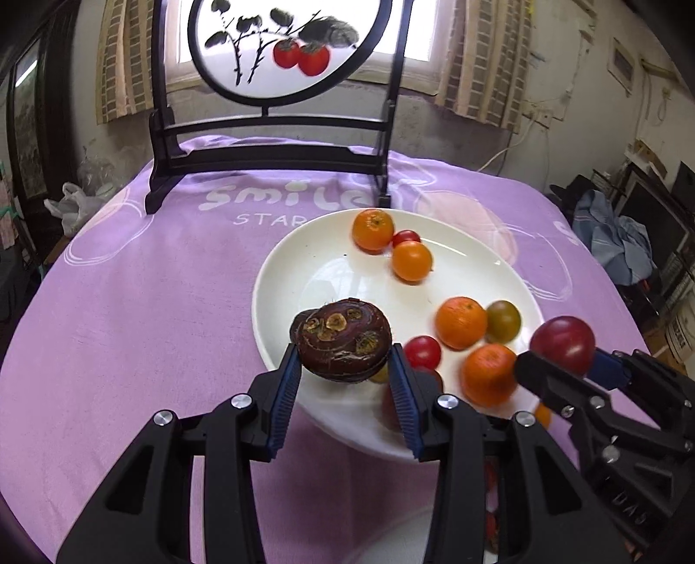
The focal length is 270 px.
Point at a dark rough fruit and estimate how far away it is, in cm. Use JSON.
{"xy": [343, 339], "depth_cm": 10.9}
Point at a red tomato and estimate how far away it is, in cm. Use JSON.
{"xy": [315, 57], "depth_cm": 23.1}
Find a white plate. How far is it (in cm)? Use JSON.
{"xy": [317, 267], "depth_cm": 25.1}
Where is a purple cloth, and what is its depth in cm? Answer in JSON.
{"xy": [138, 324], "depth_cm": 18.6}
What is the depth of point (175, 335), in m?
0.187
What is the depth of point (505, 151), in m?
0.868
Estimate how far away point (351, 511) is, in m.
0.121
